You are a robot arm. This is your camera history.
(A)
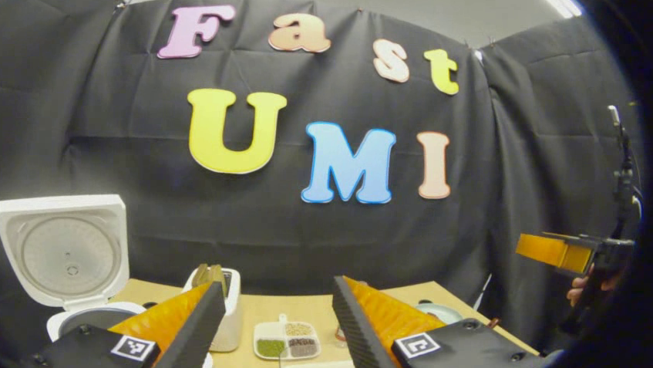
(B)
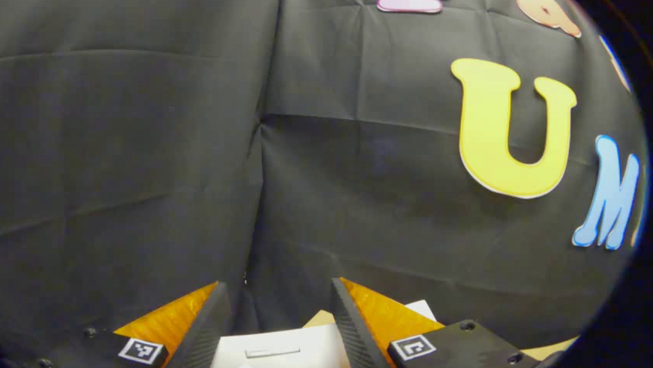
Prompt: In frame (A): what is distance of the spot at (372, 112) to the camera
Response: The camera depth at the spot at (372, 112) is 34.7 inches.

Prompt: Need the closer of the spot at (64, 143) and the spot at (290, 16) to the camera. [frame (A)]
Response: Checking the spot at (64, 143) against the spot at (290, 16), the one with less depth is the spot at (64, 143).

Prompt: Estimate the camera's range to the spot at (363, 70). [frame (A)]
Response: The spot at (363, 70) is at a depth of 34.1 inches.

